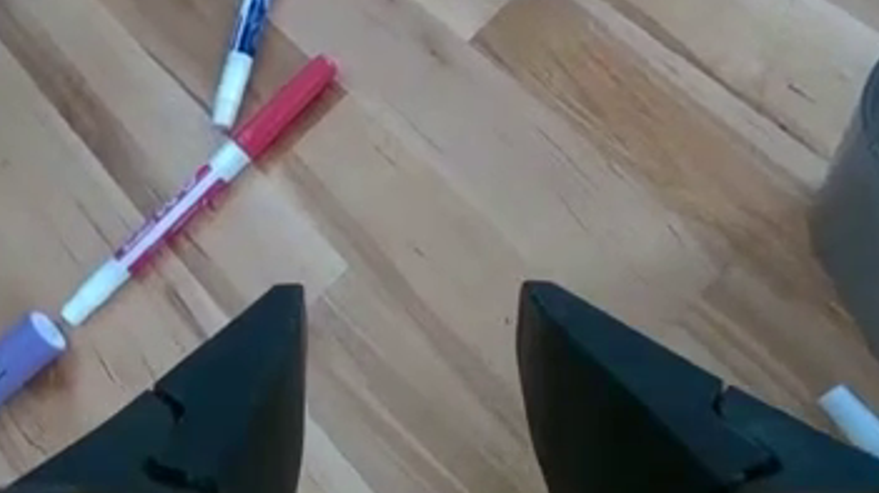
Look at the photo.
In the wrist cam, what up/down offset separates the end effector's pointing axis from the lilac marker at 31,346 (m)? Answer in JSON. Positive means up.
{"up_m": -0.102}
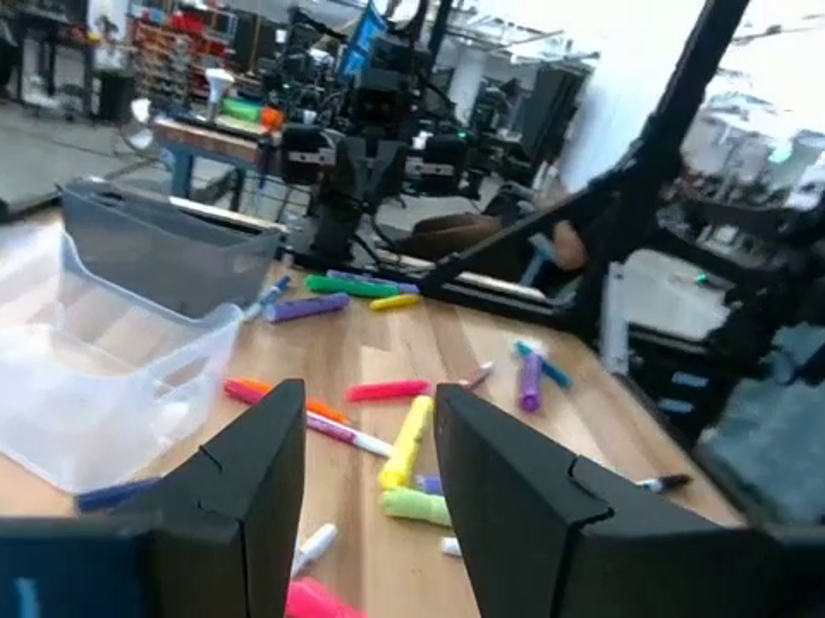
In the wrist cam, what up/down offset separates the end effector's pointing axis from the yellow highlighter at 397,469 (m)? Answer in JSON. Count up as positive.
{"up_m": -0.169}
